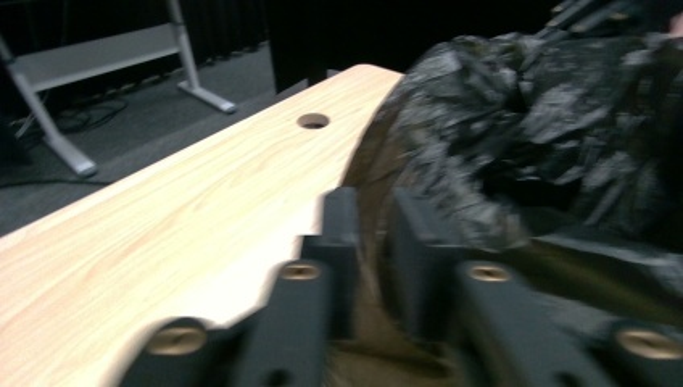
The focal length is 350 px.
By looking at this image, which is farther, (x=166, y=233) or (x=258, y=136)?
(x=258, y=136)

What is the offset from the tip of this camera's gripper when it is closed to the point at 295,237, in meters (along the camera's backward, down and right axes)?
(-0.245, 0.038, -0.057)

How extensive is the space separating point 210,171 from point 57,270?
18.1 centimetres

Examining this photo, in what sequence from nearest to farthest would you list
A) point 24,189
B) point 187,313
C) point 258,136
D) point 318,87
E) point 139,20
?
1. point 187,313
2. point 258,136
3. point 318,87
4. point 24,189
5. point 139,20

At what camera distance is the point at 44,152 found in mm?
1606

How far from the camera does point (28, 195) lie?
1387mm

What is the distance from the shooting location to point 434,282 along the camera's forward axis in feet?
0.249

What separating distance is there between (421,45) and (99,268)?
4.811 ft

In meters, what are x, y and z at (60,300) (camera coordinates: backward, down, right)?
(-0.299, 0.092, -0.242)

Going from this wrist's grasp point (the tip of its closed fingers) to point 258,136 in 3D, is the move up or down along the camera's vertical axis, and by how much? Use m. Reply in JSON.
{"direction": "up", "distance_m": 0.089}

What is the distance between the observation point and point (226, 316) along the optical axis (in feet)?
0.954

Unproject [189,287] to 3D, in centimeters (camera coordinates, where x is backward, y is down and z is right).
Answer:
(-31.1, 8.4, -13.6)

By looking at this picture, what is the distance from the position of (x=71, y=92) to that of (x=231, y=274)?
7.094ft

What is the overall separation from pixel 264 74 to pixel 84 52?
0.993m

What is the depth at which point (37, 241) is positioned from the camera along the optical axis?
347 mm

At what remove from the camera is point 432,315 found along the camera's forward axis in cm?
7.8

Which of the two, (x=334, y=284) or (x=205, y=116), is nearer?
(x=334, y=284)

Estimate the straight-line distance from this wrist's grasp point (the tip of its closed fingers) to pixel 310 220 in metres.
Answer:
0.268

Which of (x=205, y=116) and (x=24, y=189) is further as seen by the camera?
(x=205, y=116)

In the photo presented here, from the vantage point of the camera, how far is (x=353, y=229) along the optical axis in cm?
8.2

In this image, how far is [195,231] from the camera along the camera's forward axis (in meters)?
0.362

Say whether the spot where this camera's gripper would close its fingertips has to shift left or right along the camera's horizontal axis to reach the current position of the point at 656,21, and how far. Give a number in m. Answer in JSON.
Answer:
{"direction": "right", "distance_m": 0.201}

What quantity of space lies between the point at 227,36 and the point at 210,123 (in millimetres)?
984

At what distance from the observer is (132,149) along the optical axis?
64.46 inches

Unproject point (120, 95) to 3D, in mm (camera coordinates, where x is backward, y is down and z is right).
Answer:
(-2045, -576, -1306)

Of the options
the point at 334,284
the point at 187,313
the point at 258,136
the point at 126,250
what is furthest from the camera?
the point at 258,136

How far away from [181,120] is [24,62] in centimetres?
64.2
